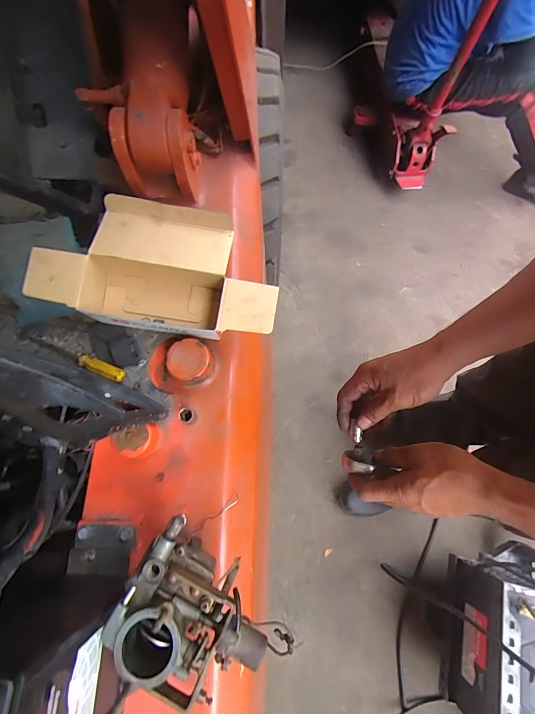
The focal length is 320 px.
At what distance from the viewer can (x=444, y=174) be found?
1418 mm

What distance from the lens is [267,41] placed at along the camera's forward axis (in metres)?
0.875

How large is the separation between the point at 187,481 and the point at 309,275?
100.8 centimetres

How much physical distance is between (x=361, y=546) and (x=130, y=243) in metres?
1.009

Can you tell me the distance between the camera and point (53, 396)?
304 millimetres

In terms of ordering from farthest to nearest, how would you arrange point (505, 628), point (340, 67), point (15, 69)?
1. point (340, 67)
2. point (505, 628)
3. point (15, 69)

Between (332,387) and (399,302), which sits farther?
(399,302)

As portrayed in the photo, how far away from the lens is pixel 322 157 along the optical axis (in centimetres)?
144.3

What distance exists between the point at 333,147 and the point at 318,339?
37.16 inches

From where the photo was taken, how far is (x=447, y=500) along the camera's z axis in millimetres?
326

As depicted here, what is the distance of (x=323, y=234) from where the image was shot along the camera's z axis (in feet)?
4.321

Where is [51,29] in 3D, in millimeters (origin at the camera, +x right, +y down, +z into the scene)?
(-299, -454, 445)

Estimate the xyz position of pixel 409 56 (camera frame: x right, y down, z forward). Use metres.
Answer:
(0.468, -0.990, 1.058)

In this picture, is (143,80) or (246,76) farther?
(246,76)

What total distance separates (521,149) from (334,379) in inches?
45.62

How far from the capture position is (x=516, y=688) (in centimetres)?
61.7

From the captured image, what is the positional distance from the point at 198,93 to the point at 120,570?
0.656 meters

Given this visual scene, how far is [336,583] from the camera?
930mm

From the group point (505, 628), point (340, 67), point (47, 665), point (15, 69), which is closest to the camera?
point (47, 665)

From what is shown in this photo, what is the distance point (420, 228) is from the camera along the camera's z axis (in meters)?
1.315

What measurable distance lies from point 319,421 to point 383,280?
60.4 centimetres

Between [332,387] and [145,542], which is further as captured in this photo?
[332,387]

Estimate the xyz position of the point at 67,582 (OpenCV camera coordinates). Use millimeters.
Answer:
(-215, 241, 344)
